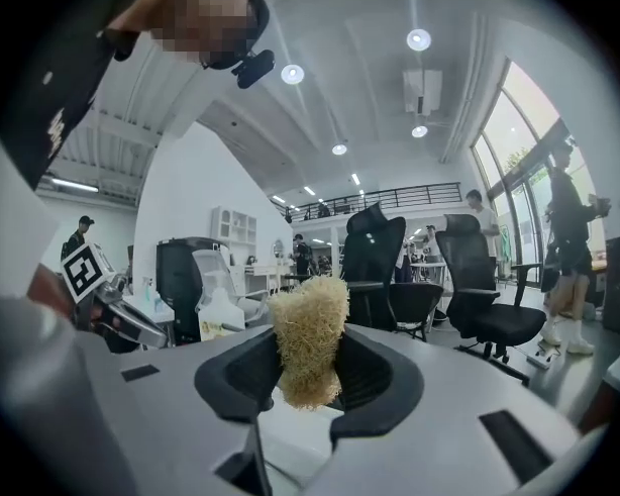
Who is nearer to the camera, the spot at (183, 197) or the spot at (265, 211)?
The spot at (183, 197)
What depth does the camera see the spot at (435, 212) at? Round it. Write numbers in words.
Thirteen feet
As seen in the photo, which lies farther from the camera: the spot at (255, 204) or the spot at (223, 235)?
The spot at (255, 204)
